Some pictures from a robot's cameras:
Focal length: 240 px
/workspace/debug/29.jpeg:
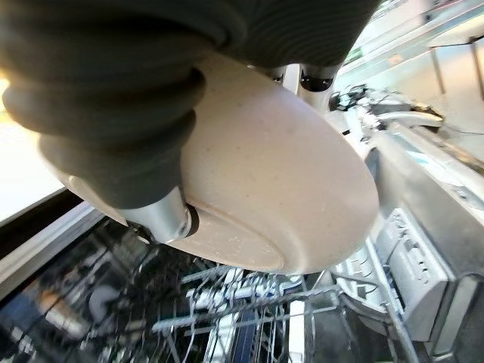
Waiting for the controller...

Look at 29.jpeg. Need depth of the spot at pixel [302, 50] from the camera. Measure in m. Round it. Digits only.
0.08
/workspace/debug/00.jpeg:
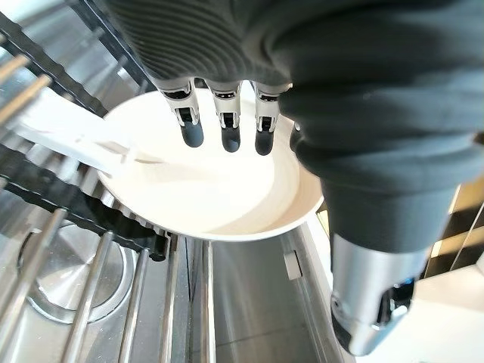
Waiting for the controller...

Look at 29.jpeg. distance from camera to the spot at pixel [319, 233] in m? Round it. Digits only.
0.10
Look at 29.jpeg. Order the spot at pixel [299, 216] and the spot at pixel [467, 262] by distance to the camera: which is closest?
spot at pixel [299, 216]
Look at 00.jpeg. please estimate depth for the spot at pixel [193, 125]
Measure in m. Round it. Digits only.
0.15
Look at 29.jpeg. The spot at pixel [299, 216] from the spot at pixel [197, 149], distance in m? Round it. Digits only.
0.05
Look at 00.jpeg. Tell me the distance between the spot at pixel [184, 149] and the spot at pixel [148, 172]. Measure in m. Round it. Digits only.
0.05
